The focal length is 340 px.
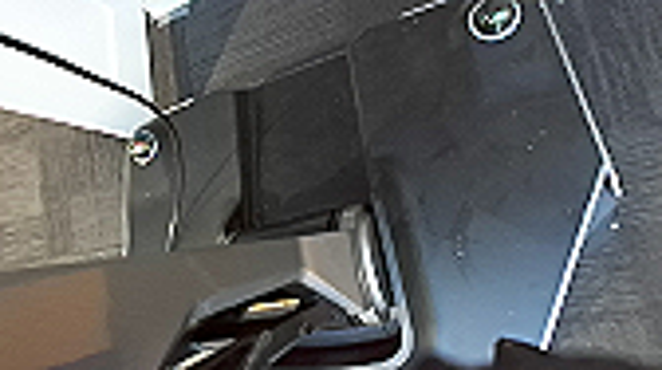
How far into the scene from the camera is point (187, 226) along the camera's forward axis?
515 millimetres

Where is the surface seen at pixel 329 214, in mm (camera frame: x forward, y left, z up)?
(363, -8, -28)

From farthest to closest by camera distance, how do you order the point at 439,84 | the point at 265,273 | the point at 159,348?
the point at 439,84, the point at 265,273, the point at 159,348

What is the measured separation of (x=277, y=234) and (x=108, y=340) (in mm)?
263

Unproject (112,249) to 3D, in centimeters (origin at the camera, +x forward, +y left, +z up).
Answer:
(96.0, 58.6, -17.4)

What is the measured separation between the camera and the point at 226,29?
0.873 meters

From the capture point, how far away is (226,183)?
0.503 m

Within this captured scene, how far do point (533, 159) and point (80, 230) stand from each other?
3.762ft

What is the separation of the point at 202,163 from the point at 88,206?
0.694 metres

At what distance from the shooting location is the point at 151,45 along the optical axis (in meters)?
0.951

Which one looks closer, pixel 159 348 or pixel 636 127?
pixel 159 348

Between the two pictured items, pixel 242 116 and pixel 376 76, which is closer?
pixel 376 76

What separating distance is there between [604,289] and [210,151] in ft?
2.251

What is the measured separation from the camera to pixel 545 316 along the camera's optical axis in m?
0.332

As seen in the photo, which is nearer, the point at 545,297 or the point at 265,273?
the point at 265,273

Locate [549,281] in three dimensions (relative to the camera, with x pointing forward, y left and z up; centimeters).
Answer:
(33.7, -22.5, -9.2)

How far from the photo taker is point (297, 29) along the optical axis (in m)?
0.803

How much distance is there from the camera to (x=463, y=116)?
398mm

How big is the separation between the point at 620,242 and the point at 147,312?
718mm

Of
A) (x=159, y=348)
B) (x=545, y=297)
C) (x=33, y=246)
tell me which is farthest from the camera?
(x=33, y=246)

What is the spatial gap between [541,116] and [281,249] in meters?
0.321

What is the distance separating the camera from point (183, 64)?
0.914 meters

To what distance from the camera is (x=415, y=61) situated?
1.419ft
